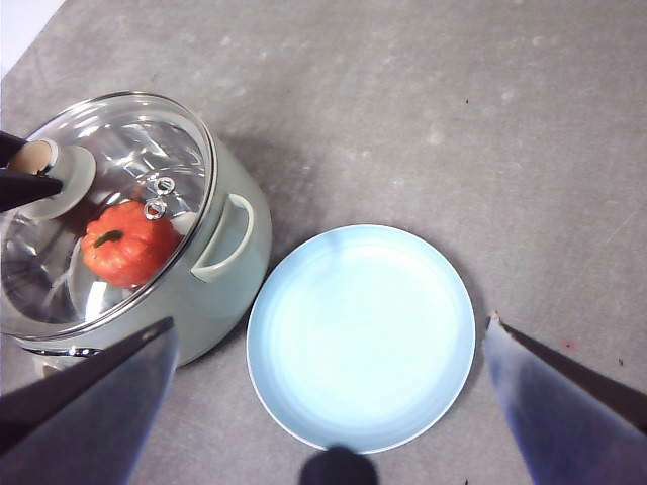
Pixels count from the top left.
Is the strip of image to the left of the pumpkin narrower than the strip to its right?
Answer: Yes
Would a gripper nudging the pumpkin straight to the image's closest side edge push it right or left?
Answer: Left
